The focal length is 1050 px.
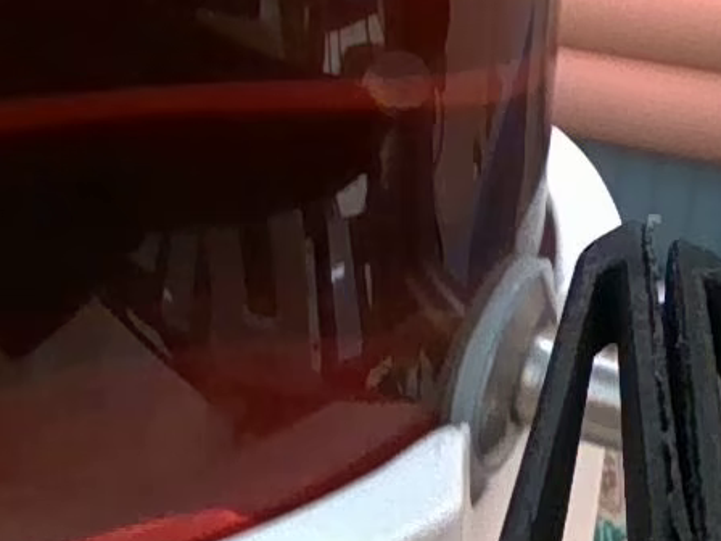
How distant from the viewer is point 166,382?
0.434 feet

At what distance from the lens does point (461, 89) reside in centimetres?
13.6

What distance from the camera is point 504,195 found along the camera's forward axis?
150 millimetres

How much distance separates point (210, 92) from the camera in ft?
0.390

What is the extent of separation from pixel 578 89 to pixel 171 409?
1014mm

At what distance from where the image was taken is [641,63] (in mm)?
1064

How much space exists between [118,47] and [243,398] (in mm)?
45

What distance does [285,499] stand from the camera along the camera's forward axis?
0.138m

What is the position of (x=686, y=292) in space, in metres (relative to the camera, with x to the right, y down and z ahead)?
(0.039, 0.002, 0.121)

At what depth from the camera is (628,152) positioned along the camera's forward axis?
3.768 ft

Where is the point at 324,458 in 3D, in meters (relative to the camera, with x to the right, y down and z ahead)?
(-0.004, 0.025, 0.141)

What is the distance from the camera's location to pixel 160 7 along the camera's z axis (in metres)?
0.113

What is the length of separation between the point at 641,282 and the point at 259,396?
50 mm

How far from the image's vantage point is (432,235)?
0.462 feet

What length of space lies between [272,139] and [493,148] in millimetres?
35

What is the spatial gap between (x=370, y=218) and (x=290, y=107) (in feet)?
0.061

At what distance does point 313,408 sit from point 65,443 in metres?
0.030

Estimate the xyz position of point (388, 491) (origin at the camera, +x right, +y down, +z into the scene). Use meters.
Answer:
(0.004, 0.029, 0.138)
